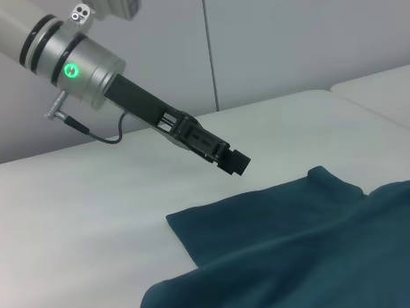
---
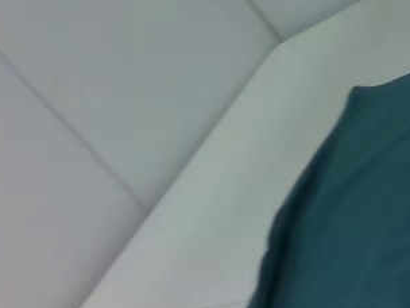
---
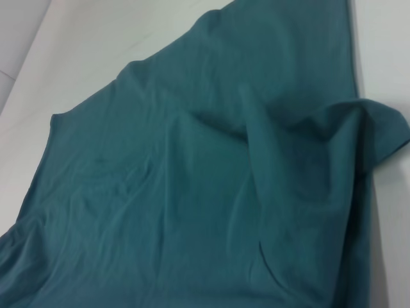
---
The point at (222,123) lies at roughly 376 mm from the camera.
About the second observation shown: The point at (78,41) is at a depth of 1103 mm.
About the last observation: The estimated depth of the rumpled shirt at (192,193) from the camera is 358 mm.
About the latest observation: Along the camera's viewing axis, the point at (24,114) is 872 mm out.
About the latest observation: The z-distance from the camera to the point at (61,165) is 589 mm.
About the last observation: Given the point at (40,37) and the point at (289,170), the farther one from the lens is the point at (40,37).
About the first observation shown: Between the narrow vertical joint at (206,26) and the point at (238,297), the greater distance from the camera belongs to the narrow vertical joint at (206,26).
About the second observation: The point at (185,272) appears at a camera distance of 869 mm.
